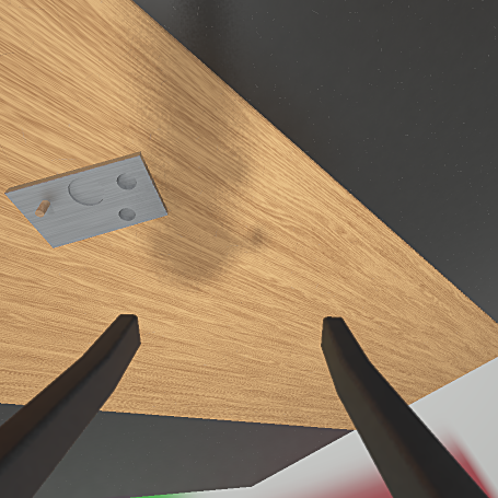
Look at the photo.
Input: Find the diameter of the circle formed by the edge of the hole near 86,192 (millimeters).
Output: 35
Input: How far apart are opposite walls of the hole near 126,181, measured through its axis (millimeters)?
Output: 20
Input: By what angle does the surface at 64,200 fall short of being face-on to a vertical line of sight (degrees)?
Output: 0
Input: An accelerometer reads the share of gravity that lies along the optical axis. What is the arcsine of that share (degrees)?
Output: 46
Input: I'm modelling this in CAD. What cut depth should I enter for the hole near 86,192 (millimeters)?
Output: 4
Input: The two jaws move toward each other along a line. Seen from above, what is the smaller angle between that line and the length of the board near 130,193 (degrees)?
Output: 11
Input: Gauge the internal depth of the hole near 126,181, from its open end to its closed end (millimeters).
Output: 9
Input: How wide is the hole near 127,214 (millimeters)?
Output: 18
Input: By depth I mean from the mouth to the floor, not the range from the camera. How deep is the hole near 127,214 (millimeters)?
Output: 8
